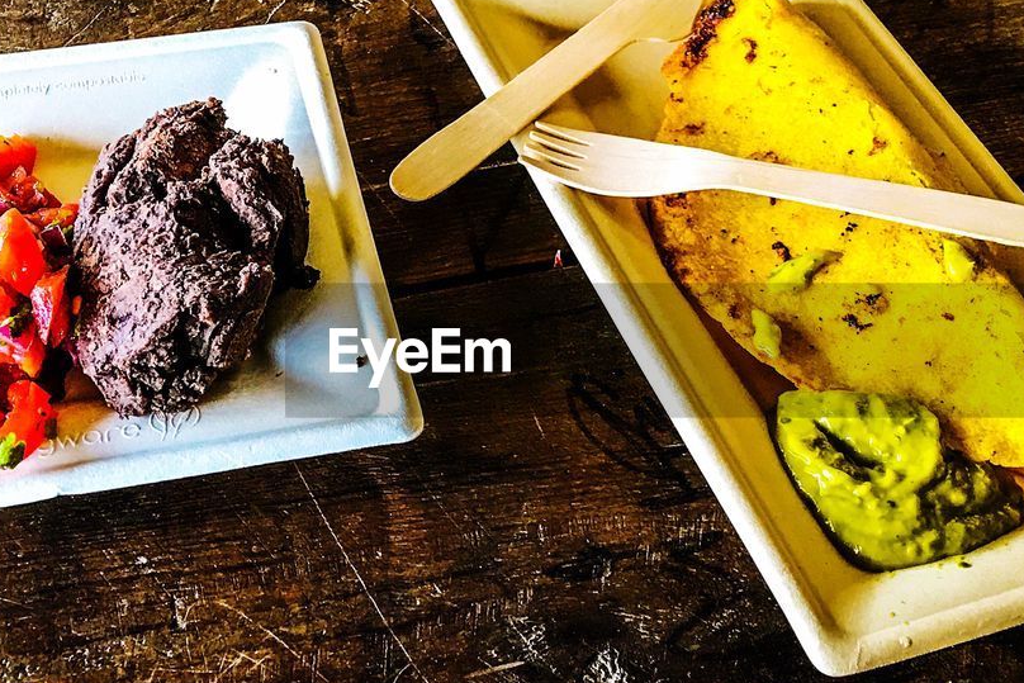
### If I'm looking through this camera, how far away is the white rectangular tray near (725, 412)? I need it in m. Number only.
0.430

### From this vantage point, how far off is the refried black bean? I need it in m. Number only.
0.426

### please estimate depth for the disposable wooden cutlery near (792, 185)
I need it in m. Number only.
0.448

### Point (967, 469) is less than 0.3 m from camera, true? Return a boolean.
False

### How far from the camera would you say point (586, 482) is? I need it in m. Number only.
0.463

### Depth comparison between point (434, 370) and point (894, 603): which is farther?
point (434, 370)

